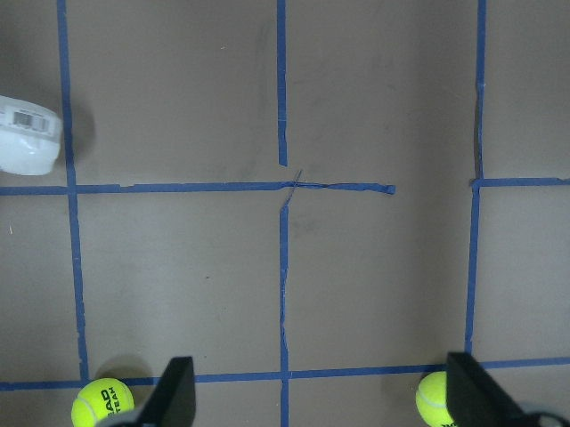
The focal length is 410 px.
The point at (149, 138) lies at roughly 49 cm from the camera.
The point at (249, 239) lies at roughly 51 cm from the camera.
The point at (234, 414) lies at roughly 54 cm from the camera.
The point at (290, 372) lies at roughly 54 cm from the camera.
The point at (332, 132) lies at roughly 50 cm from the camera.
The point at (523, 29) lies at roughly 50 cm from the camera.
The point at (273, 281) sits 52 cm from the camera.
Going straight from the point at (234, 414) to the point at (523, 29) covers 60 cm.
